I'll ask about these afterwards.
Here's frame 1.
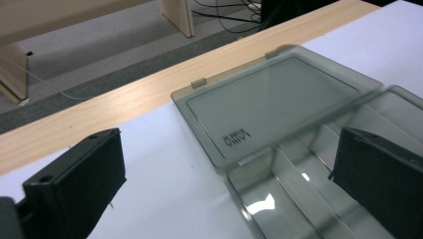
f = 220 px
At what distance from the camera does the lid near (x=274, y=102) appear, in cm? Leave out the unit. 26.8
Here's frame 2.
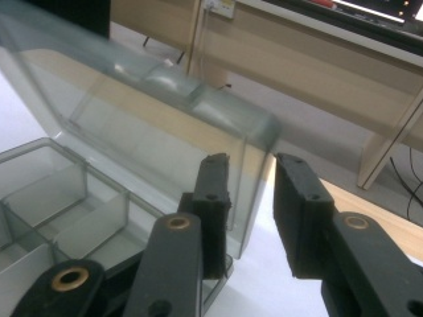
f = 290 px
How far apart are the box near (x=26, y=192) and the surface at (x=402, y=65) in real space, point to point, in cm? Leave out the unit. 149.2
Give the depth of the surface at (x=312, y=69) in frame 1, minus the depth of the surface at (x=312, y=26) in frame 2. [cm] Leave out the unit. -97.0
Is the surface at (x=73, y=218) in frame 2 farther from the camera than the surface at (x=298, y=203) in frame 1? Yep
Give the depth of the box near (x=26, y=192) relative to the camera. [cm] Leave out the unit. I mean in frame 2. 21.0
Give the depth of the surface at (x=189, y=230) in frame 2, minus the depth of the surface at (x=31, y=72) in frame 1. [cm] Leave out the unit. -149.8
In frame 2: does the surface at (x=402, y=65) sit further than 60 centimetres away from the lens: Yep
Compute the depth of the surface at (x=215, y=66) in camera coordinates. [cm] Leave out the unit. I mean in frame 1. 35.7
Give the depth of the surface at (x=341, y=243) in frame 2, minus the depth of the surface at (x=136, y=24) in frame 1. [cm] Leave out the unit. -185.5
